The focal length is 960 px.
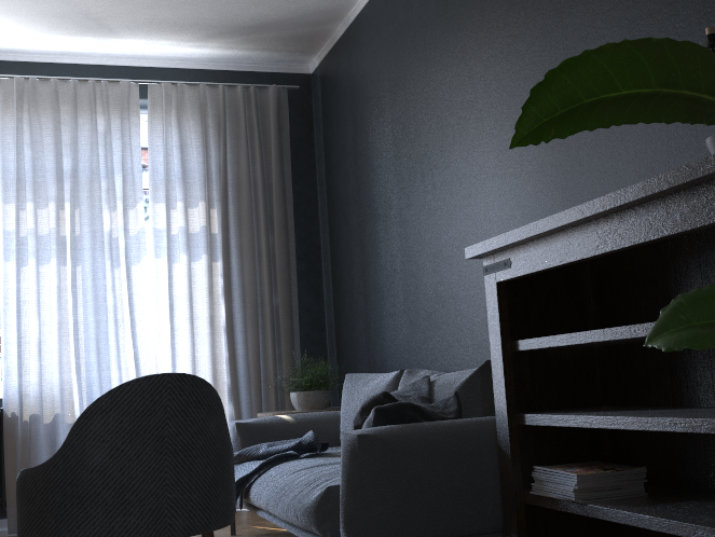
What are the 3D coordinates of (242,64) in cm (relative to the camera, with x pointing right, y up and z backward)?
(-80, 142, -664)

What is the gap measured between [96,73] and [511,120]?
3.50 meters

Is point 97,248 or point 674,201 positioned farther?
point 97,248

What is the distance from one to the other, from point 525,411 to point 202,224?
360cm

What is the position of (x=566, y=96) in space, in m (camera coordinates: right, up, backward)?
(0.24, 0.20, -1.10)

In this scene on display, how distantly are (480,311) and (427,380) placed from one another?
50 cm

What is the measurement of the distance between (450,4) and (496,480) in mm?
2321

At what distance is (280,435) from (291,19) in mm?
2576

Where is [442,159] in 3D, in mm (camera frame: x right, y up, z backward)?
(409, 524, -4561)

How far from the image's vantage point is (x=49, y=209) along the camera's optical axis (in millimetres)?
5986

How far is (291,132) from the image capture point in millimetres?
6710

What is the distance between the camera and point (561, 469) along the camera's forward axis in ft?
9.32

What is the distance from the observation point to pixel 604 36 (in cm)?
319

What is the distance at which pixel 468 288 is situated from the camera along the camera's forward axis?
14.2 feet

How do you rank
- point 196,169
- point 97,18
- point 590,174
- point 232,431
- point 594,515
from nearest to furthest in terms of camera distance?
point 594,515
point 590,174
point 232,431
point 97,18
point 196,169

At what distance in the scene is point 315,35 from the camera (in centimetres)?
621

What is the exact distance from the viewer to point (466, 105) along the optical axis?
14.1 ft

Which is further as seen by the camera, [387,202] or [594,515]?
[387,202]

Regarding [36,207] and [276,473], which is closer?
[276,473]

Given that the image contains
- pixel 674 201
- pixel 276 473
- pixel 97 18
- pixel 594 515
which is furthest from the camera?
pixel 97 18

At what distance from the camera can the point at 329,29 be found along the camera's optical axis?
612 centimetres

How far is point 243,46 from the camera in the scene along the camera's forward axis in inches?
250

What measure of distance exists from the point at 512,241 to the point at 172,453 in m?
1.16
